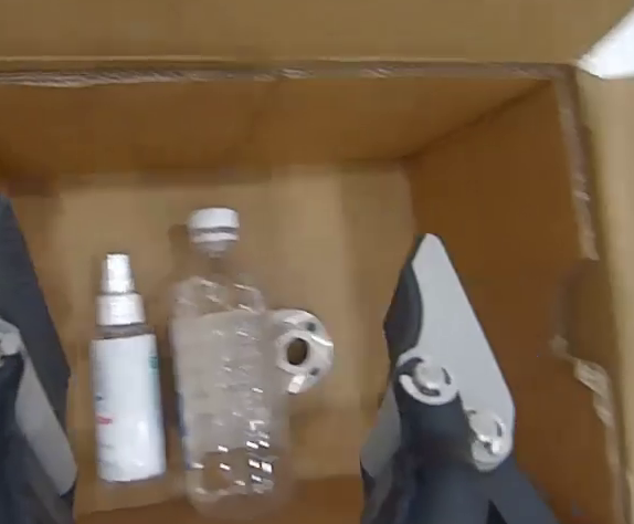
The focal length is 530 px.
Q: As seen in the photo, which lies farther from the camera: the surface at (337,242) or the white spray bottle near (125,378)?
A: The surface at (337,242).
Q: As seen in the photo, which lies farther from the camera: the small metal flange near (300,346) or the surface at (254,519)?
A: The small metal flange near (300,346).
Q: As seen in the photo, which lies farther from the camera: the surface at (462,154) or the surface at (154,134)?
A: The surface at (462,154).
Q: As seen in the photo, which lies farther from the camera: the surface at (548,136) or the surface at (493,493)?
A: The surface at (548,136).
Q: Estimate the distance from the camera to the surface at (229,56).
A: Approximately 20.7cm.
